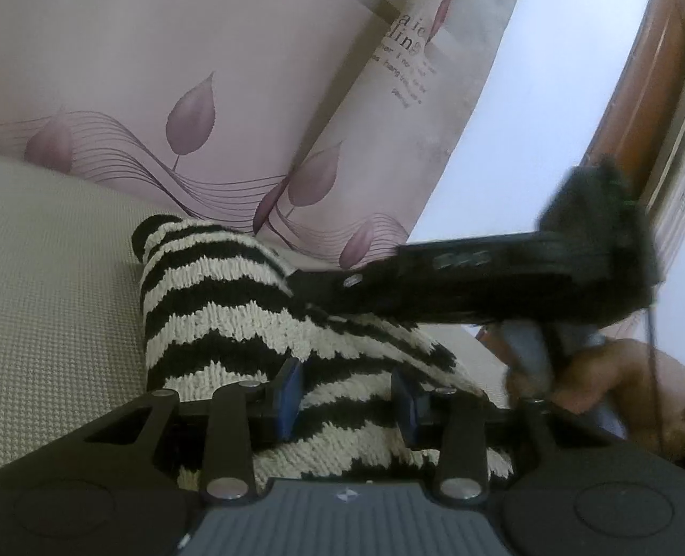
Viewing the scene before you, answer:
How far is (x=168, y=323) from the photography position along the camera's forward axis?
0.522 ft

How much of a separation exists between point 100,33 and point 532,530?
43.8 centimetres

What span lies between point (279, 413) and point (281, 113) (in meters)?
0.407

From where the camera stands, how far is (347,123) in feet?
1.426

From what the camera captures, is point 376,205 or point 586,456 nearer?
point 586,456

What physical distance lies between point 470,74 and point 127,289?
0.531 meters

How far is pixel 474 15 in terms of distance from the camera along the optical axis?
17.83 inches

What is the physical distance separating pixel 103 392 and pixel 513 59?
2.337ft

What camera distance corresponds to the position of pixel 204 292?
6.70 inches

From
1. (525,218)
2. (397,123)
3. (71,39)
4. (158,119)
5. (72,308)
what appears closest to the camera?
(72,308)

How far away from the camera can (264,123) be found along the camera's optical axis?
1.407 ft

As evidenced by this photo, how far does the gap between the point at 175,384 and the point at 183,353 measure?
0.013 meters

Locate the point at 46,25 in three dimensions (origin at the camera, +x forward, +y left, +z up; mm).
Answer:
(228, 273, 232)

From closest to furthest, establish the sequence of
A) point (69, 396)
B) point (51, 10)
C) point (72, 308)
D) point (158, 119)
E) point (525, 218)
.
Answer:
point (69, 396) → point (72, 308) → point (51, 10) → point (158, 119) → point (525, 218)

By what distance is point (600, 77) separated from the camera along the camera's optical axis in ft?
2.278

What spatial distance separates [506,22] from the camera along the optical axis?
1.602ft

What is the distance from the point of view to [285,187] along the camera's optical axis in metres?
0.481

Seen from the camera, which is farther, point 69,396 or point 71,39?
point 71,39

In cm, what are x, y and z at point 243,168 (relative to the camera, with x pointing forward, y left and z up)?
(44.7, 11.8, 13.0)

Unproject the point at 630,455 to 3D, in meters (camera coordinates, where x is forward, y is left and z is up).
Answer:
(0.054, -0.054, -0.033)

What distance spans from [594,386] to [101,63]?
46.3 cm

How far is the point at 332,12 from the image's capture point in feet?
1.266

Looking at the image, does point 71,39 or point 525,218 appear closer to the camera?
point 71,39
